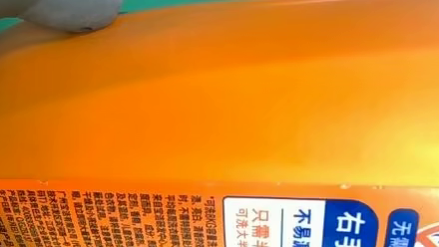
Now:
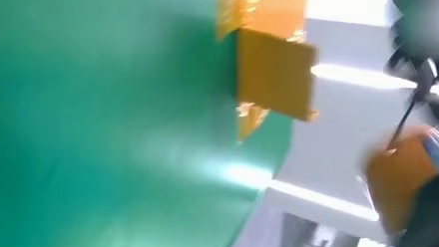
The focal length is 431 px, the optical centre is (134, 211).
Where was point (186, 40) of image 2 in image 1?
out of view
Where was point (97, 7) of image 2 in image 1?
out of view
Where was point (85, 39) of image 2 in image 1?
out of view
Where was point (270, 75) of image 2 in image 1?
out of view
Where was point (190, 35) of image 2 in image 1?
out of view
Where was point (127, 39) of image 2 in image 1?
out of view
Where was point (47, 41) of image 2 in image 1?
out of view
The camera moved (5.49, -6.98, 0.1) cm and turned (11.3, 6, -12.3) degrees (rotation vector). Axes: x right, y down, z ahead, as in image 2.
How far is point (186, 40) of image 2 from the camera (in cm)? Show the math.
Match in image 1: out of view, so can't triangulate
Depth by eye ≈ 51.8 cm
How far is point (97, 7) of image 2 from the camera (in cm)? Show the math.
Match in image 1: out of view, so can't triangulate
Depth by eye ≈ 37.8 cm
